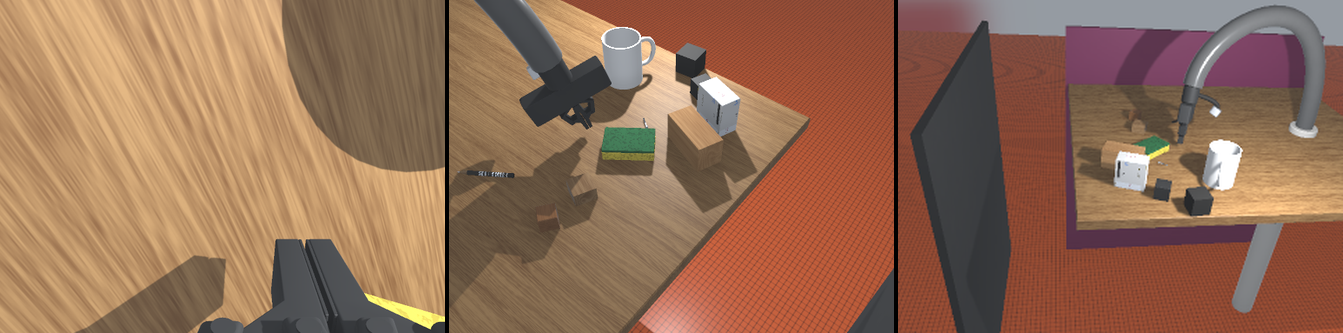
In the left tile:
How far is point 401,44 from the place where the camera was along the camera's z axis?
0.125 m

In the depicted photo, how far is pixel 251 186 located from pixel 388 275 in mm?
66

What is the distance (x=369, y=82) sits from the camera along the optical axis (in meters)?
0.126

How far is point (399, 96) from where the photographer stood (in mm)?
132

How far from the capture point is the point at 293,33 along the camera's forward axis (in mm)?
113

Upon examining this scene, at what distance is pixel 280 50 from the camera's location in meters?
0.113

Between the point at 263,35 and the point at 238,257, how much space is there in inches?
2.43

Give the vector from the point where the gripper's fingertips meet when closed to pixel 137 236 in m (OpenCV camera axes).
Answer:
(-0.041, -0.007, 0.002)

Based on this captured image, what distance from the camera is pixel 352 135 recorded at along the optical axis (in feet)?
0.432

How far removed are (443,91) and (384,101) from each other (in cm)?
1.9

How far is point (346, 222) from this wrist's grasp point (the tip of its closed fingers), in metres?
0.032

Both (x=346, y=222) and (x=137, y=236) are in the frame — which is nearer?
(x=137, y=236)

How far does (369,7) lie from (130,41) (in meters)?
0.058

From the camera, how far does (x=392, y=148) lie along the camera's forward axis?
0.139 m

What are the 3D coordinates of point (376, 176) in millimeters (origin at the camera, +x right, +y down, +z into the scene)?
(44, 3, 141)

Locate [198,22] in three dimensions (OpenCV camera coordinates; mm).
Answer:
(-5, -31, 104)

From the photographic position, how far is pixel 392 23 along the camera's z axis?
0.121 m

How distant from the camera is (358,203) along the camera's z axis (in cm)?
14.3

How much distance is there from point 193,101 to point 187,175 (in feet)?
0.063

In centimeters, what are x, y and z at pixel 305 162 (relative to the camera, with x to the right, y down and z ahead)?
(2.2, -0.1, 13.0)
